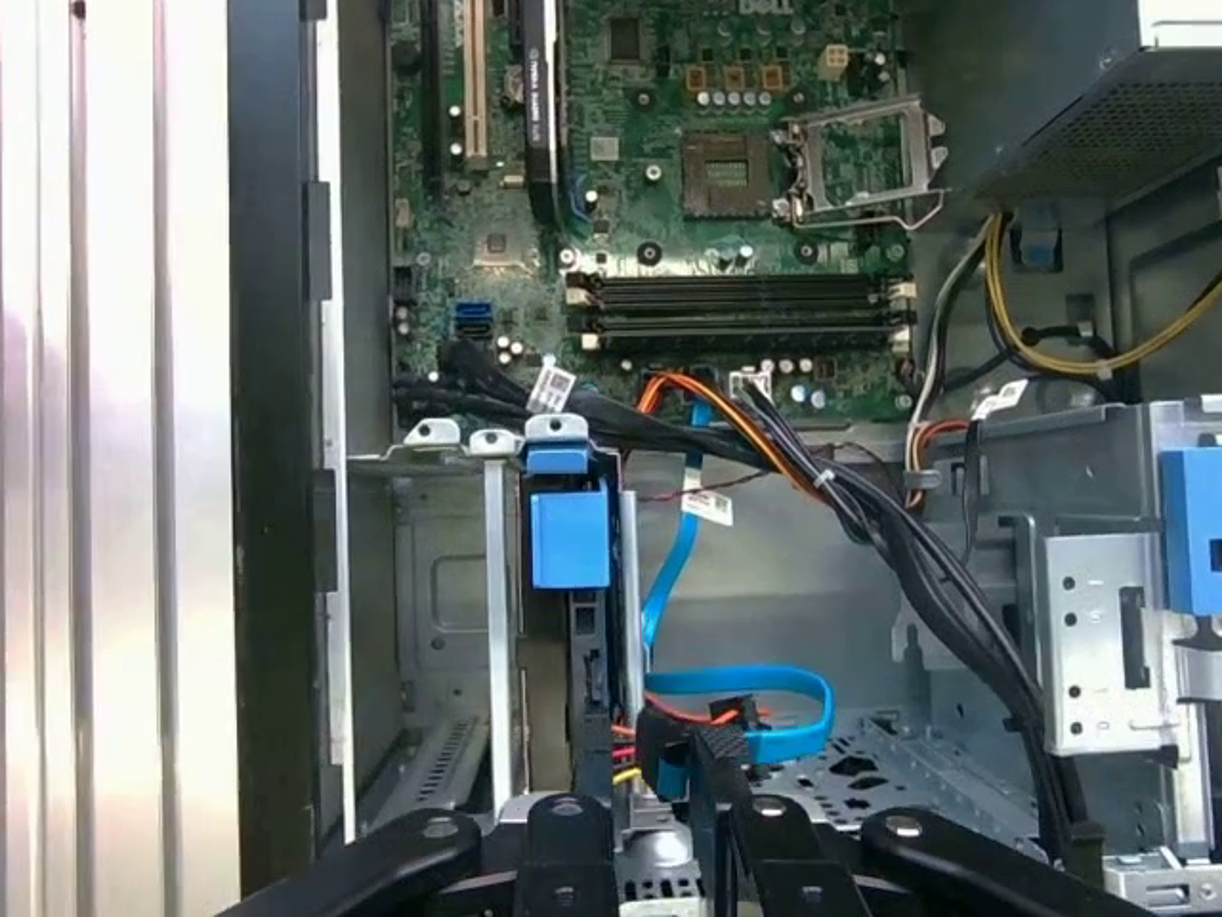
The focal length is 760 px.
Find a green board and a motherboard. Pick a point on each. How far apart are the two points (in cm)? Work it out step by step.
Green board: pixel (739, 71), depth ≈ 35.7 cm
Motherboard: pixel (642, 186), depth ≈ 35.7 cm
Difference in the image plane ≈ 7.2 cm
Depth difference = 35.7 − 35.7 = 0.0 cm
Total distance = √(difference in the image plane² + depth difference²) = √(7.2² + 0.0²) = 7.2 cm
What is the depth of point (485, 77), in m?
0.350
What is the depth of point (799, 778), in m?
0.311
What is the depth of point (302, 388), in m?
0.191
